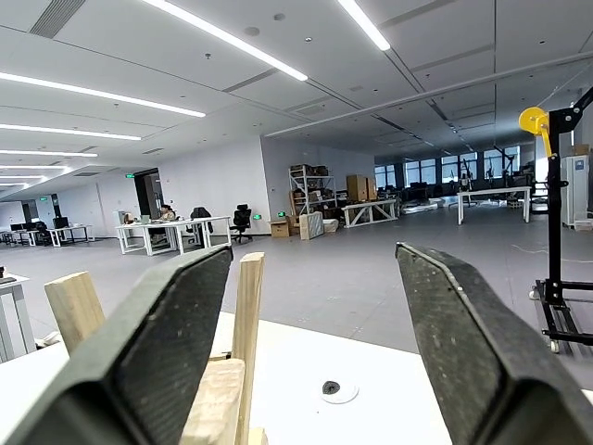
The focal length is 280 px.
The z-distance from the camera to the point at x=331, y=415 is 37.1cm.
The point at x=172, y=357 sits 6.7cm from the camera.
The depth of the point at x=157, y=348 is 6.2cm.
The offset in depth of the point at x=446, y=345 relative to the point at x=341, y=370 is -39.3cm.
